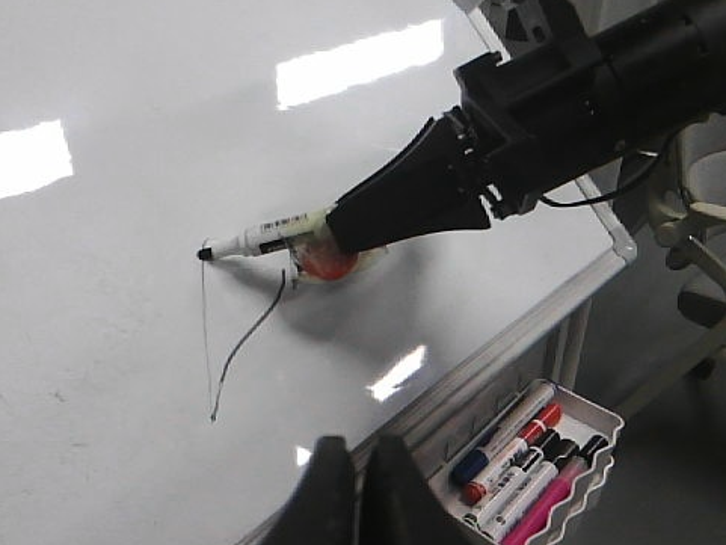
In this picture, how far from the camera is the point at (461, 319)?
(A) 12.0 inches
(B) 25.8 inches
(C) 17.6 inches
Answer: C
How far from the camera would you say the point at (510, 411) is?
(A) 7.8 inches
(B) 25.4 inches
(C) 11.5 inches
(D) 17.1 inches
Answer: B
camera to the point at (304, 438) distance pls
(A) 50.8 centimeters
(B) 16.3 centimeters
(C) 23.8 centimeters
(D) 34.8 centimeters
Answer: D
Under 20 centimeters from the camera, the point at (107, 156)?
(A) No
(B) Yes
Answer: A
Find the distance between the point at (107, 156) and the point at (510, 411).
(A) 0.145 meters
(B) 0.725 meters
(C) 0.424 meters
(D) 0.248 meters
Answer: C
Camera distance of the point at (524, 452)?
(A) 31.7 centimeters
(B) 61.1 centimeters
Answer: B
